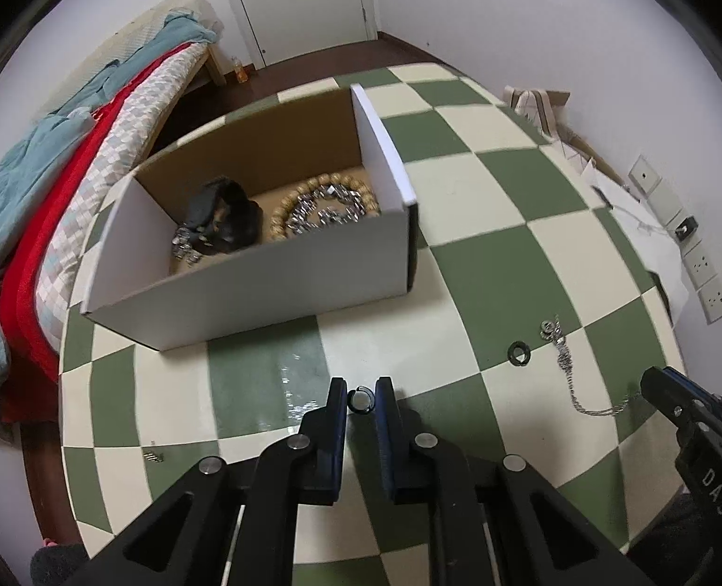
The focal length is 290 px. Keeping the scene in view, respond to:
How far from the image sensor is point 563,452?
0.364ft

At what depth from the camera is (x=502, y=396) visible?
0.13 metres

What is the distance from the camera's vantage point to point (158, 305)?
0.12m

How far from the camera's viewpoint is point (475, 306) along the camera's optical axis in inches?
6.10

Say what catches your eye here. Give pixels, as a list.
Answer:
- ring [360, 400]

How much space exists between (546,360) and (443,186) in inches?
5.45

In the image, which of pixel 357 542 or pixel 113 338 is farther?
pixel 113 338

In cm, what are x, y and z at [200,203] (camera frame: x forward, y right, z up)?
(14.6, -9.5, 5.4)

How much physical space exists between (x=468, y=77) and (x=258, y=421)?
1497mm

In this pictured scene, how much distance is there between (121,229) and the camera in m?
0.14

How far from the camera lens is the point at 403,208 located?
4.00 inches

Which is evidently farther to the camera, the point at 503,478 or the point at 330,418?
the point at 330,418

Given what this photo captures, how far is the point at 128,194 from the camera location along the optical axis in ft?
0.50

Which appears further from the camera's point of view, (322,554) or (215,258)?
(215,258)

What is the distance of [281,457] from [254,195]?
0.669 feet

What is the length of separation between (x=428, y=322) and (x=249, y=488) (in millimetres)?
121

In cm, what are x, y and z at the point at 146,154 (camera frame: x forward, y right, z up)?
(52.6, -54.9, 37.1)

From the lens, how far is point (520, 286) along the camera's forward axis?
0.513 feet
